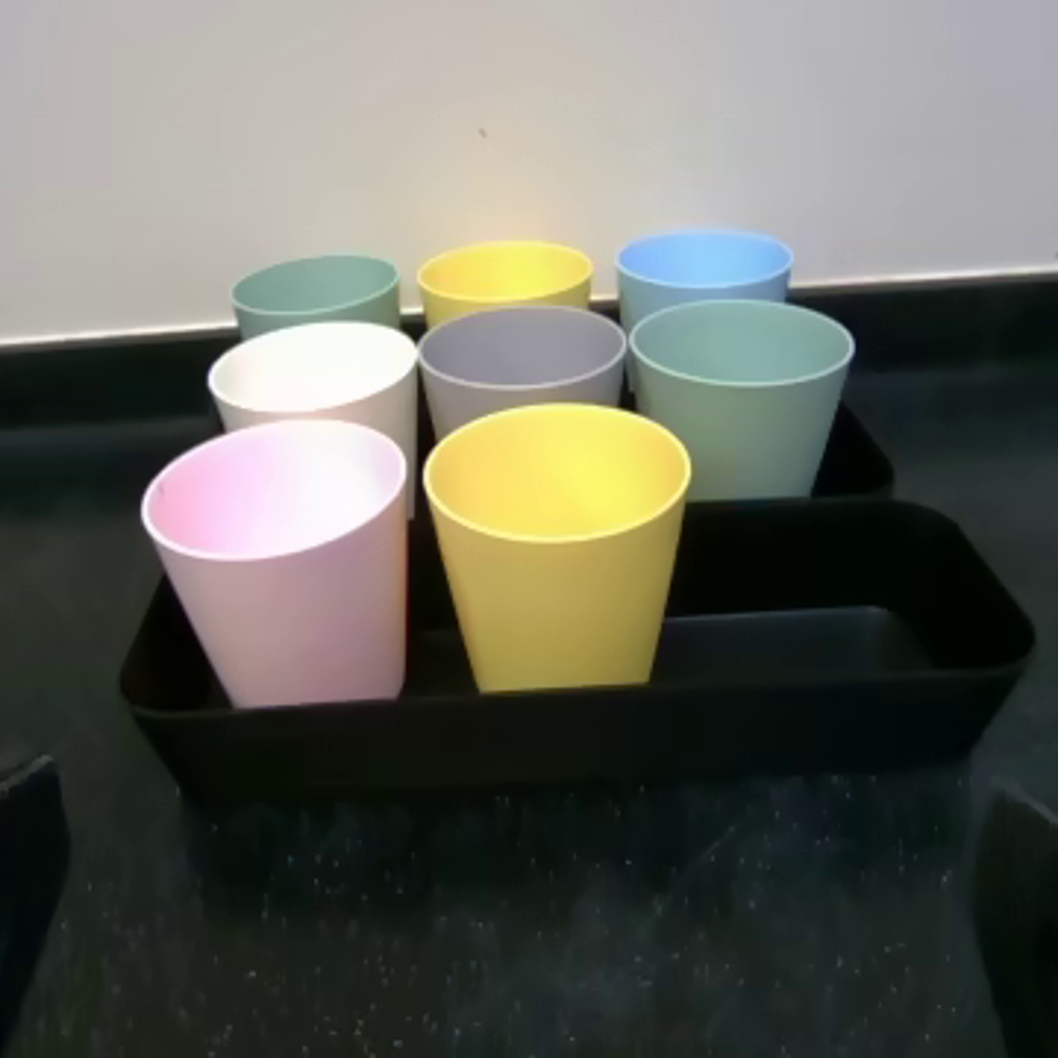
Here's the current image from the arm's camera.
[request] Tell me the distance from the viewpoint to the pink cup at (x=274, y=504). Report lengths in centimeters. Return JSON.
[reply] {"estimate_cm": 31}
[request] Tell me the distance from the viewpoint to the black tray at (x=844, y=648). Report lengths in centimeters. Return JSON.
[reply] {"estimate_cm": 33}
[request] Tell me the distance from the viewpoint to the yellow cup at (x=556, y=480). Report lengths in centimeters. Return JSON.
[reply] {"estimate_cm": 30}
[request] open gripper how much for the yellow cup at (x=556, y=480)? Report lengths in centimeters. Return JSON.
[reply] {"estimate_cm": 6}
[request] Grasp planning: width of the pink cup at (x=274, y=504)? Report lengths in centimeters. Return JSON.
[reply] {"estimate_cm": 6}
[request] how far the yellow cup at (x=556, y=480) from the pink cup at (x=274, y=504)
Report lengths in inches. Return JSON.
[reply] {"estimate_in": 4}
